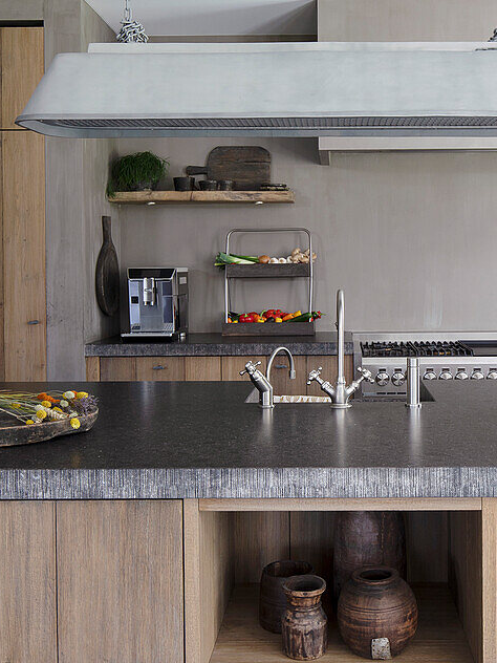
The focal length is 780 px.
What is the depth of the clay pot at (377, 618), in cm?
177.1
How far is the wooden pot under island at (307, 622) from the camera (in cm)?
177.0
